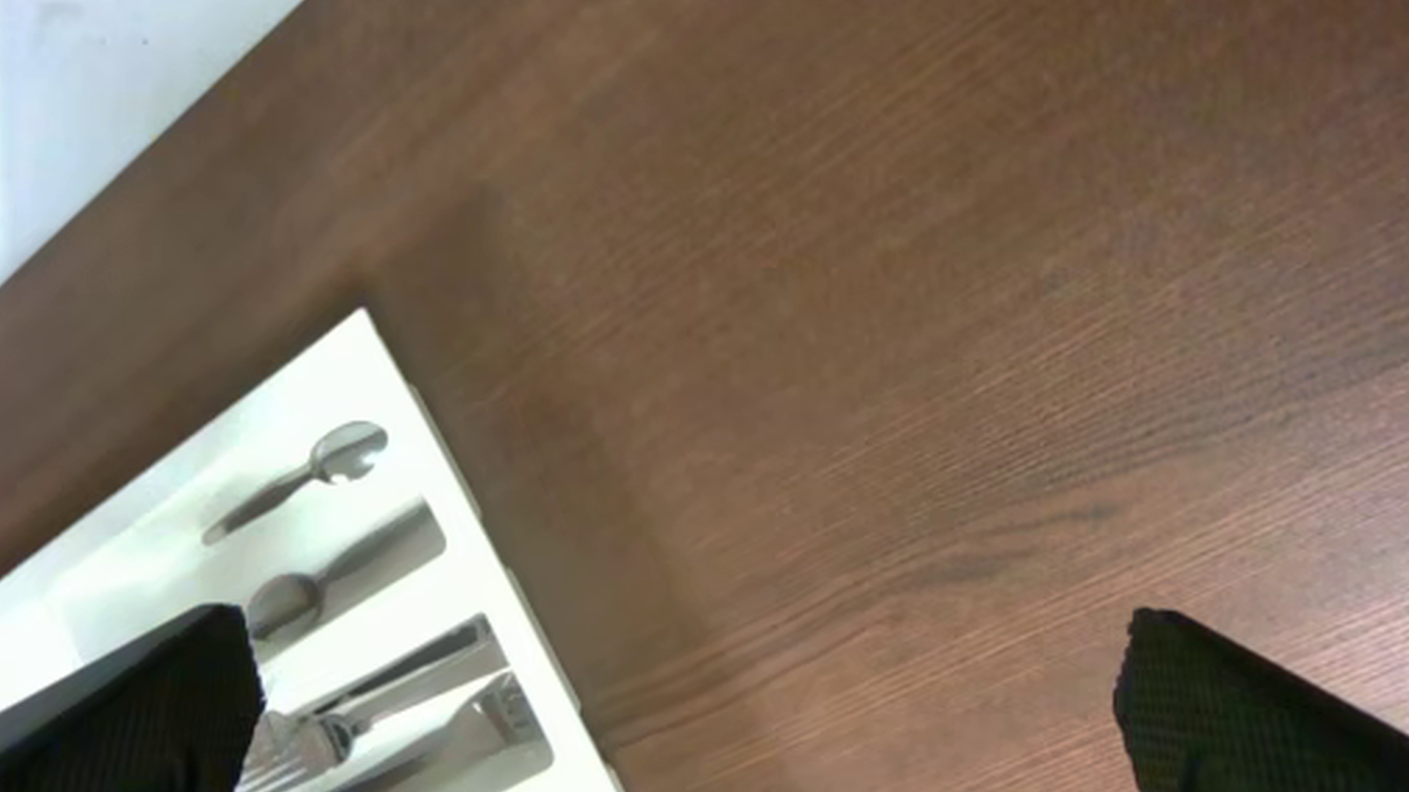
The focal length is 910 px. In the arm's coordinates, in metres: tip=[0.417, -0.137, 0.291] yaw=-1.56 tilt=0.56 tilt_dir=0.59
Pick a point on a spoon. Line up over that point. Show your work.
Spoon: pixel (341, 458)
Spot straight below the gripper: (915, 424)
Offset right in the image ≈ -0.285 m
Offset up in the image ≈ -0.026 m
Image right, in the arm's axes = (cos(yaw), sin(yaw)) = (cos(-1.56), sin(-1.56)) = (0.011, -1.000)
Image up, in the arm's axes = (-sin(yaw), cos(yaw)) = (1.000, 0.011)
Move = offset right × image right + offset up × image up = -0.285 × (0.011, -1.000) + (-0.026) × (1.000, 0.011) = (-0.029, 0.285) m
Target = tip + move = (0.417, -0.137) + (-0.029, 0.285) = (0.388, 0.148) m
Length of the move = √((-0.029)² + 0.285²) = 0.286 m
Lined up already (within 0.02 m)? 0.286 ≥ 0.02, so no
